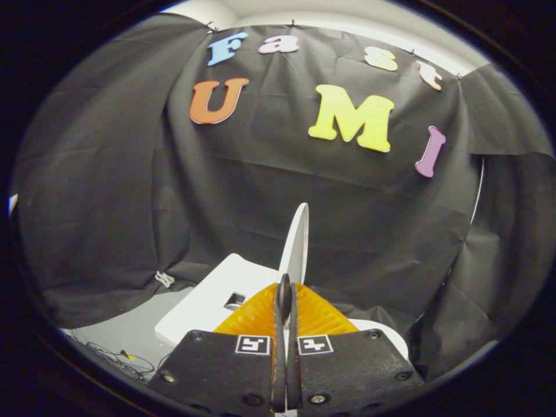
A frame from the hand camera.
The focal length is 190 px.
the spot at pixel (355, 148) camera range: 78.7 cm
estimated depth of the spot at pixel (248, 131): 85.6 cm
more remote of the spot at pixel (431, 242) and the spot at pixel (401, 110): The spot at pixel (431, 242)
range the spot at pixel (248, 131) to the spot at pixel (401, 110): 81.3 cm
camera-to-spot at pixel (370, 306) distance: 99.5 cm
